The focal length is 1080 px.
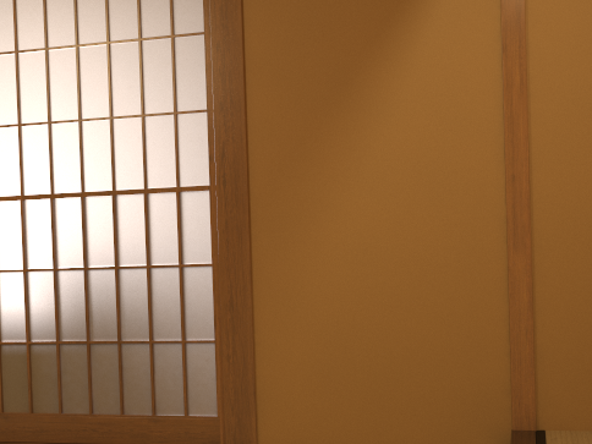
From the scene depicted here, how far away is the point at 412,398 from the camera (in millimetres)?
3970

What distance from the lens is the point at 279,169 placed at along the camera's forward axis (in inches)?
160

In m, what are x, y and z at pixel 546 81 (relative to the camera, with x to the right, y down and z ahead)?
(0.85, -0.48, 3.89)

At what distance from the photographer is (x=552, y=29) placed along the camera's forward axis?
389 cm

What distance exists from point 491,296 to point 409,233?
0.36 m

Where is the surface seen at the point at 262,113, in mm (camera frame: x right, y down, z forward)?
(-128, -405, 4087)

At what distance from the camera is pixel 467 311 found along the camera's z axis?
12.9 feet

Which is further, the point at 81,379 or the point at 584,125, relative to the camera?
the point at 81,379

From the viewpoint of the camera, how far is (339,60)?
4033 millimetres

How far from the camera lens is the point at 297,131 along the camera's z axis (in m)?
4.06

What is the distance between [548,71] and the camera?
389 centimetres

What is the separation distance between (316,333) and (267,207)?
50 cm

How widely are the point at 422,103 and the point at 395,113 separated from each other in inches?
3.9

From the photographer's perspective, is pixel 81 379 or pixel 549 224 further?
pixel 81 379

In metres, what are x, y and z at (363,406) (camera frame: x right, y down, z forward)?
(0.25, 0.68, 4.01)

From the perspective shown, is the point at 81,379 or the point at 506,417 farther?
the point at 81,379

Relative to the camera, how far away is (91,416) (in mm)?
4244

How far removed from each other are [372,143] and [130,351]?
309 cm

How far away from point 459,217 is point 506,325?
417 mm

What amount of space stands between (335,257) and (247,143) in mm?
540

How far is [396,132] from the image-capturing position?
13.1 ft
